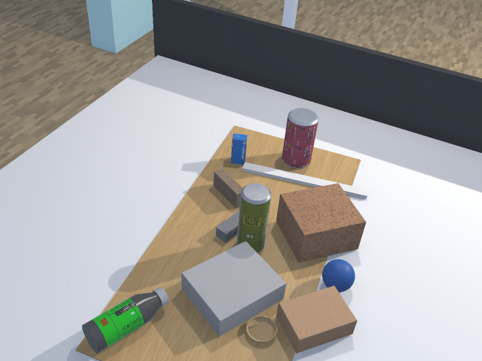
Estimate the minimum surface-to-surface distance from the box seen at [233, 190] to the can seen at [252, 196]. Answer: 0.073 m
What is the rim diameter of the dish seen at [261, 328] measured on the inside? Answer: 0.045 m
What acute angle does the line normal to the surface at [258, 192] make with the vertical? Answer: 0 degrees
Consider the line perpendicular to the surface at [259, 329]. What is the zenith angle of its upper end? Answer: 0 degrees
